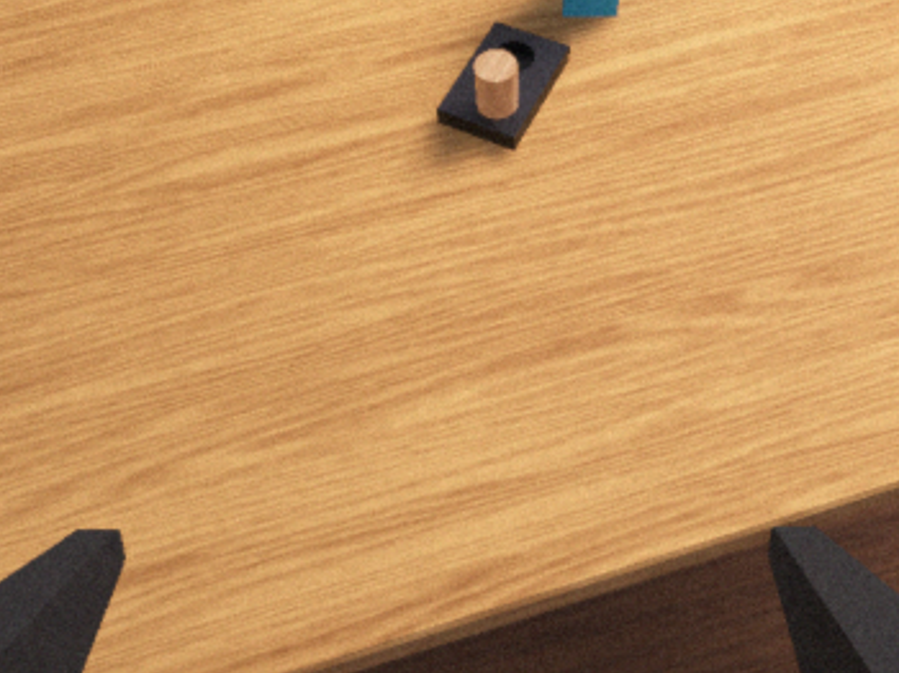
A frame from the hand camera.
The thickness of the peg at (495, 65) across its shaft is 19 millimeters.
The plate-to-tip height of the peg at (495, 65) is 25 millimeters.
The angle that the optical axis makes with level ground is 63 deg.
